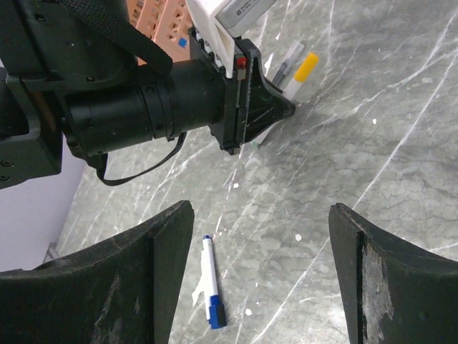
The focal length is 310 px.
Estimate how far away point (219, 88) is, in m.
0.247
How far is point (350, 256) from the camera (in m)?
0.103
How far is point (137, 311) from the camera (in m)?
0.087
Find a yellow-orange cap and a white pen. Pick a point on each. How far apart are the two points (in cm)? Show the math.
Yellow-orange cap: pixel (306, 67), depth ≈ 31.7 cm
White pen: pixel (215, 309), depth ≈ 33.1 cm
Offset in the image plane ≈ 27.1 cm
Depth offset = 33.1 - 31.7 = 1.4 cm
Total distance = √(offset in the image plane² + depth offset²) = √(27.1² + 1.4²) = 27.1 cm
